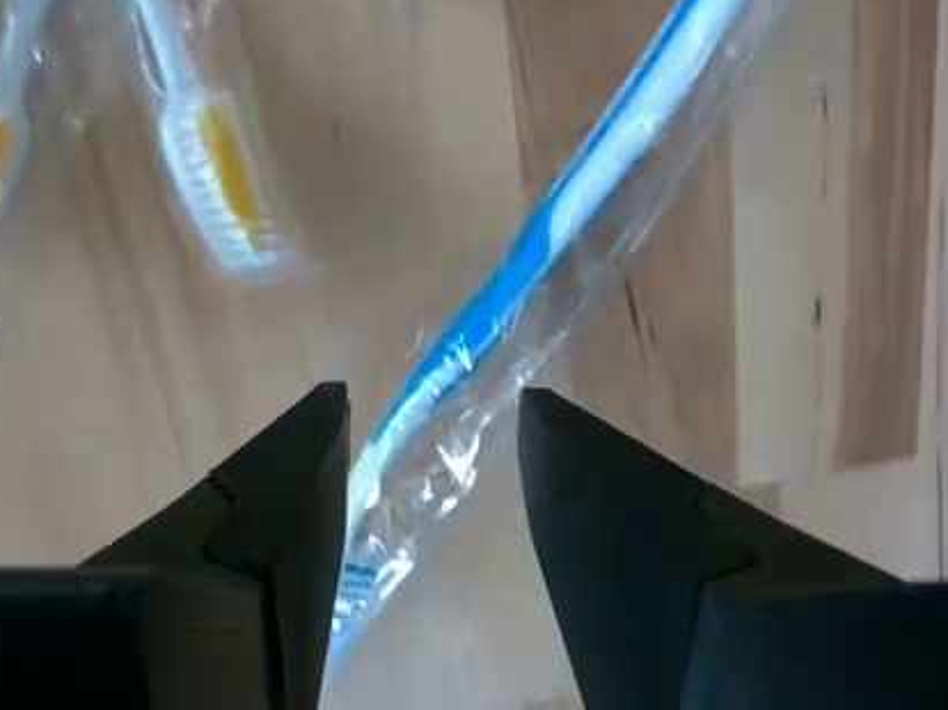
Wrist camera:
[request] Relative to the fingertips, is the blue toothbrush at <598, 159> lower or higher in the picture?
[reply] higher
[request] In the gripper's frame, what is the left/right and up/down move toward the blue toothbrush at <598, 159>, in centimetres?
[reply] right 3.4 / up 3.2
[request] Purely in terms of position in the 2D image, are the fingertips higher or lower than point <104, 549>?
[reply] higher
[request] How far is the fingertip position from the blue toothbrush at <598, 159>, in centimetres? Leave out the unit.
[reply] 6.8
